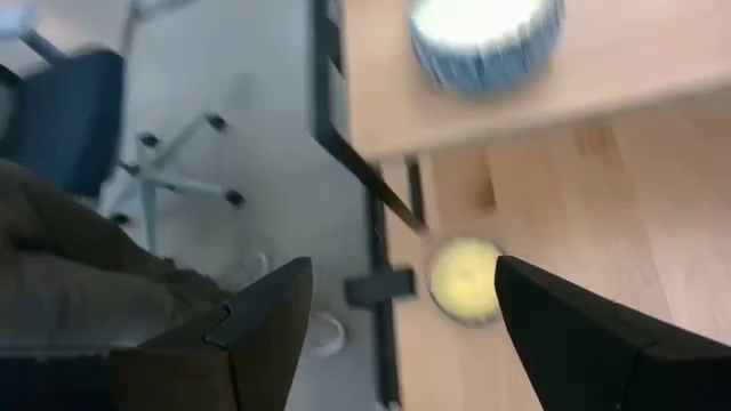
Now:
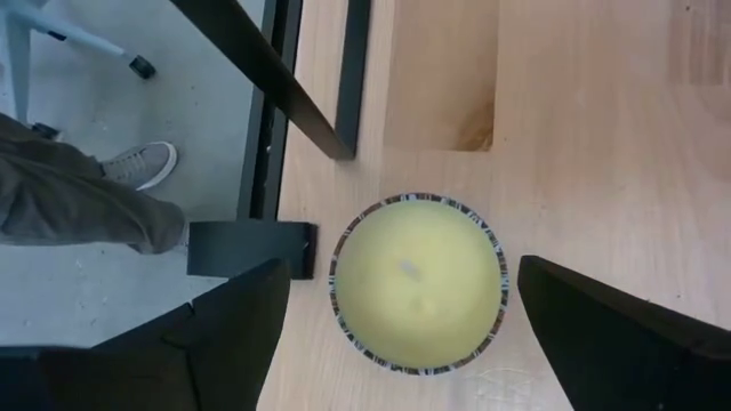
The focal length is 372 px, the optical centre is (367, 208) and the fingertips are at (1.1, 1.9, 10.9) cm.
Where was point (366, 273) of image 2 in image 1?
[444, 281]
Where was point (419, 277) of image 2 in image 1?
[471, 276]
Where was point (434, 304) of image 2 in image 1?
[480, 288]
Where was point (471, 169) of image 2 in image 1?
[488, 223]
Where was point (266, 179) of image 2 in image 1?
[380, 251]
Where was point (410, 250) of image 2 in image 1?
[463, 265]
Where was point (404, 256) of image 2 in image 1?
[462, 269]
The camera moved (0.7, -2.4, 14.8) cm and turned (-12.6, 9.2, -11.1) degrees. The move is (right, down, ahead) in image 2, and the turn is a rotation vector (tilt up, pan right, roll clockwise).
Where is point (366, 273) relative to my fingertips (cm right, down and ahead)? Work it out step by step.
In image 1: (444, 281)
Lens distortion: small
Corrected for the turn = (444, 281) rotated by (12.6, -9.2, 11.1) degrees = (375, 205)
Shift in y = 205 - 273 = -68 px
Pixels from centre = 205 - 208 = -3 px
Depth = (focal length · move down - pixels from centre · move ahead) / shift = (372 · (-2.4) - (-3) · 14.8) / (-68) = (-892.8 - (-44.4)) / (-68) = -848.4 / (-68) = 12.5 cm
Right of the camera = (x - centre x) · depth / focal length = (366 - 367) · 12.5 / 372 = 0.0 cm
Down from the camera = (y - centre y) · depth / focal length = (273 - 208) · 12.5 / 372 = 2.2 cm
Offset = (right, down, depth) - fingertips = (0.0, 2.2, 12.5) - (1.1, 1.9, 10.9) = (-1.1, 0.3, 1.6) cm
Between the fingers? maybe
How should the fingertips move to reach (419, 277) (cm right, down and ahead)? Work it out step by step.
In image 1: (471, 276)
Lens distortion: small
Corrected for the turn = (471, 276) rotated by (12.6, -9.2, 11.1) degrees = (401, 205)
Shift in y = 205 - 277 = -72 px
Pixels from centre = 205 - 208 = -3 px
Depth = (focal length · move down - pixels from centre · move ahead) / shift = (372 · (-2.4) - (-3) · 14.8) / (-72) = (-892.8 - (-44.4)) / (-72) = -848.4 / (-72) = 11.8 cm
Right of the camera = (x - centre x) · depth / focal length = (419 - 367) · 11.8 / 372 = 1.6 cm
Down from the camera = (y - centre y) · depth / focal length = (277 - 208) · 11.8 / 372 = 2.2 cm
Offset = (right, down, depth) - fingertips = (1.6, 2.2, 11.8) - (1.1, 1.9, 10.9) = (0.5, 0.3, 0.9) cm
Between the fingers? maybe
